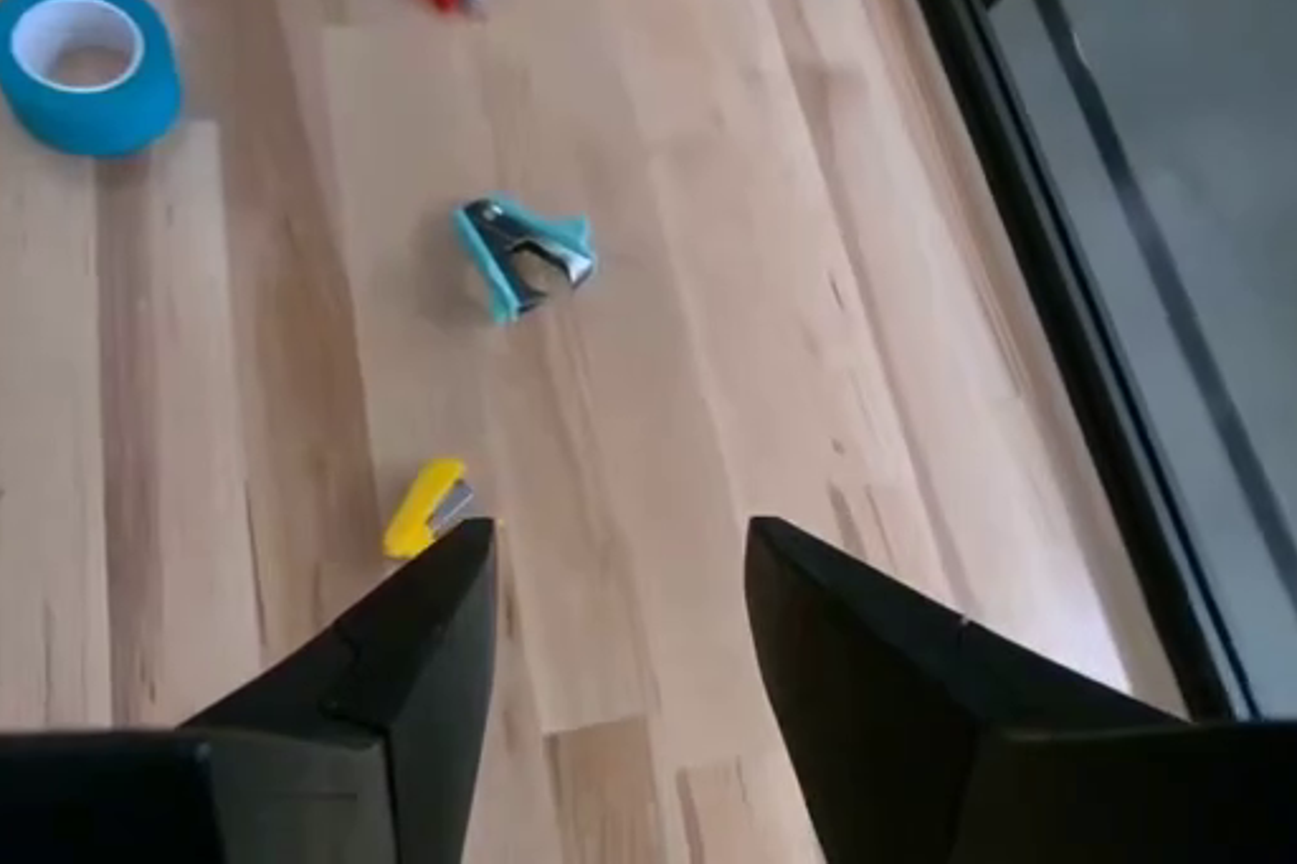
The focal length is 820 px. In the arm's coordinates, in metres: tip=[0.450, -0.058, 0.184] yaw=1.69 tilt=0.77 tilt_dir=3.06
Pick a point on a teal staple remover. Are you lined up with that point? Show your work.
Teal staple remover: at (523, 241)
Going straight down, the gripper lands at: (477, 670)
Offset right in the picture: about 0.009 m
Offset up in the picture: about 0.159 m
Picture right, in the arm's axes = (cos(yaw), sin(yaw)) = (cos(1.69), sin(1.69)) = (-0.119, 0.993)
Picture up, in the arm's axes = (-sin(yaw), cos(yaw)) = (-0.993, -0.119)
Move = offset right * picture right + offset up * picture up = 0.009 * (-0.119, 0.993) + 0.159 * (-0.993, -0.119) = (-0.159, -0.010) m
Goal = tip + move = (0.450, -0.058) + (-0.159, -0.010) = (0.291, -0.068) m
Distance to move = sqrt((-0.159)^2 + (-0.010)^2) = 0.159 m
Lined up (within 0.02 m)? 0.159 >= 0.02, so no
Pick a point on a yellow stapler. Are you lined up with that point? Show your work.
Yellow stapler: at (426, 508)
Going straight down, the gripper lands at: (477, 670)
Offset right in the picture: about -0.021 m
Offset up in the picture: about 0.051 m
Picture right, in the arm's axes = (cos(yaw), sin(yaw)) = (cos(1.69), sin(1.69)) = (-0.119, 0.993)
Picture up, in the arm's axes = (-sin(yaw), cos(yaw)) = (-0.993, -0.119)
Move = offset right * picture right + offset up * picture up = -0.021 * (-0.119, 0.993) + 0.051 * (-0.993, -0.119) = (-0.048, -0.027) m
Goal = tip + move = (0.450, -0.058) + (-0.048, -0.027) = (0.402, -0.085) m
Distance to move = sqrt((-0.048)^2 + (-0.027)^2) = 0.055 m
Lined up (within 0.02 m)? 0.055 >= 0.02, so no
